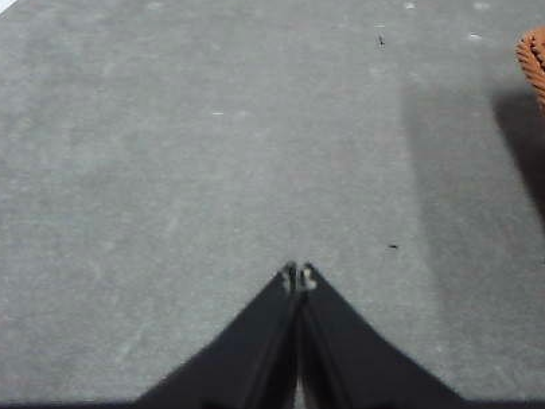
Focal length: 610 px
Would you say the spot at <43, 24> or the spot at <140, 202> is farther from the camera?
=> The spot at <43, 24>.
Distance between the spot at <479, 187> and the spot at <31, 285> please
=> 23.3 centimeters.
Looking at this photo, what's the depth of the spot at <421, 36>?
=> 48.8 centimeters.
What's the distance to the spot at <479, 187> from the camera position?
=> 33.4 centimeters.
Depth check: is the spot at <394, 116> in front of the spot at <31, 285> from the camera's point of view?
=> No.
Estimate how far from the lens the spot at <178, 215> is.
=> 32.3 centimeters.
